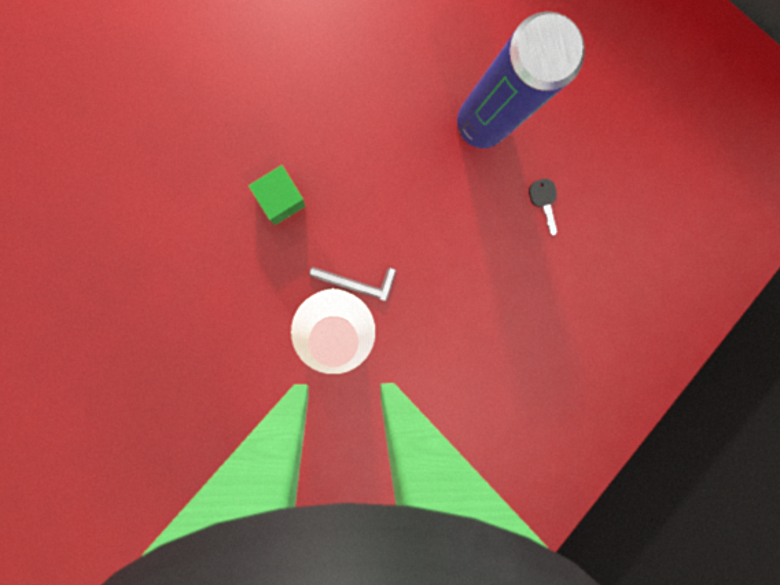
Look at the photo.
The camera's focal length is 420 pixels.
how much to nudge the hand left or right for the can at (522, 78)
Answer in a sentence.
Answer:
Compared with the fingertips, the can at (522, 78) sits off to the side by 5.0 inches right.
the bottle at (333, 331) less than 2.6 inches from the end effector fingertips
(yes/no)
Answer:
No.
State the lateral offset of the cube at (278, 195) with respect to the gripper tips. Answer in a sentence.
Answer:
The sideways correction needed to align the end effector with the cube at (278, 195) is 2.3 inches left.
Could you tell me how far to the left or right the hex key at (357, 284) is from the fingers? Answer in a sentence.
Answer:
Compared with the fingertips, the hex key at (357, 284) sits off to the side by 0.6 inches right.
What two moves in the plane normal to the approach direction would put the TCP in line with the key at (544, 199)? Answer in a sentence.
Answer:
The alignment correction needed for the key at (544, 199) in the end effector's frame is 8.0 inches right and 1.1 inches up.
